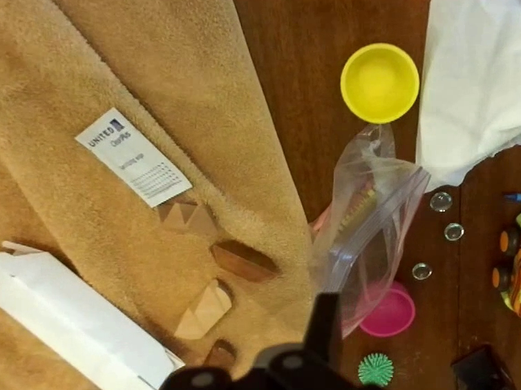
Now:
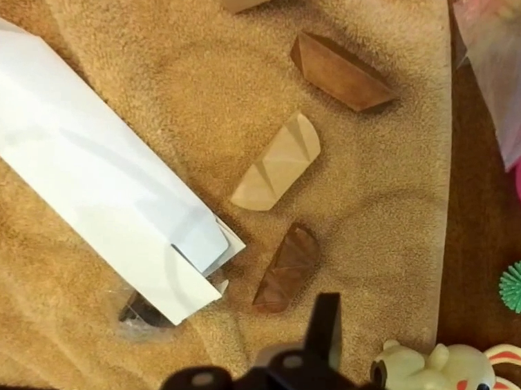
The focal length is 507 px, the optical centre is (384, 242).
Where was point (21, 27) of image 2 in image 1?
[35, 248]
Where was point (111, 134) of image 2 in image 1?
[96, 309]
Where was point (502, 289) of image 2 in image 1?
[360, 373]
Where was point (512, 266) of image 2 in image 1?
[366, 357]
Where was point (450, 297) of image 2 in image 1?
hidden
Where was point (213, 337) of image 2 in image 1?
out of view
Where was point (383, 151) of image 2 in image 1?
[274, 297]
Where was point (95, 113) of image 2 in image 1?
[85, 297]
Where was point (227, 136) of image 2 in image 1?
[170, 294]
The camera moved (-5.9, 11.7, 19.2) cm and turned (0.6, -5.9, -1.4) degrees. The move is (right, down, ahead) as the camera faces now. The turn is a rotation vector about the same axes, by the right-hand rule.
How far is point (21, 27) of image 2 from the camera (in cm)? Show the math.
Same point in image 1: (35, 248)
Lens distortion: small
Corrected for the turn = (35, 248) rotated by (-0.6, 5.9, 1.4) degrees = (107, 245)
Parallax in y = 245 - 27 = 218 px
Pixels from centre = 245 - 242 = 3 px
Depth = (focal length * move down - pixels from centre * move ahead) / parallax = (507 * 11.7 - 3 * 19.2) / 218 = (5931.9 - 57.6) / 218 = 5874.3 / 218 = 26.9 cm
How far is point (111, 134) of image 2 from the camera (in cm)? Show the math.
Same point in image 1: (96, 309)
Lens distortion: small
Corrected for the turn = (96, 309) rotated by (-0.6, 5.9, 1.4) degrees = (160, 305)
Parallax in y = 305 - 134 = 171 px
Pixels from centre = 305 - 242 = 63 px
Depth = (focal length * move down - pixels from centre * move ahead) / parallax = (507 * 11.7 - 63 * 19.2) / 171 = (5931.9 - 1209.6) / 171 = 4722.3 / 171 = 27.6 cm
